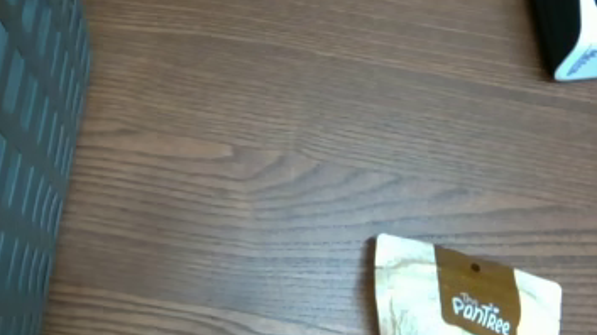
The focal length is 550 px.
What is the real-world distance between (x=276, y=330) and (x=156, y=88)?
0.204 metres

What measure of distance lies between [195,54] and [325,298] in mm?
213

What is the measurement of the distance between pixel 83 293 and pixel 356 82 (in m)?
0.262

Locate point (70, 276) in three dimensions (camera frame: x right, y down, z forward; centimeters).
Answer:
(-16.2, 7.7, 37.7)

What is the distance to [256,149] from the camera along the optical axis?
42.1 cm

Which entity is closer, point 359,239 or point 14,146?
point 14,146

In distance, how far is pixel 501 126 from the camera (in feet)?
1.499

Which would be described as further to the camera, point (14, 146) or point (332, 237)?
point (332, 237)

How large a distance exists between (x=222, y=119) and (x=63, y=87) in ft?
0.423

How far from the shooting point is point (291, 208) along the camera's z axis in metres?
0.413

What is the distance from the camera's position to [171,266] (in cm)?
38.9

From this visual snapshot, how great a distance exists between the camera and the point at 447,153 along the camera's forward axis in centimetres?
44.4

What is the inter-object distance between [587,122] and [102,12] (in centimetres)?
40.4

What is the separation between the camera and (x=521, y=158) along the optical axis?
452 millimetres

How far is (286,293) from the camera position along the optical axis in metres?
0.396

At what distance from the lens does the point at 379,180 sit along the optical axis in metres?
0.429

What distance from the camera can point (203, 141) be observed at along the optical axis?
1.368 feet

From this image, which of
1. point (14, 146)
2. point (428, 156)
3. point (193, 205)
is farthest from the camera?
point (428, 156)

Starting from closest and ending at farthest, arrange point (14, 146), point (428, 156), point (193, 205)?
point (14, 146), point (193, 205), point (428, 156)

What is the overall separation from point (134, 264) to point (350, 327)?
0.536 feet

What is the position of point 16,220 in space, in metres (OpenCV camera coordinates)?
(-0.137, 0.026, 0.257)

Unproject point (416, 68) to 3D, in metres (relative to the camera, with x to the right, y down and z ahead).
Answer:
(0.095, -0.080, 0.459)
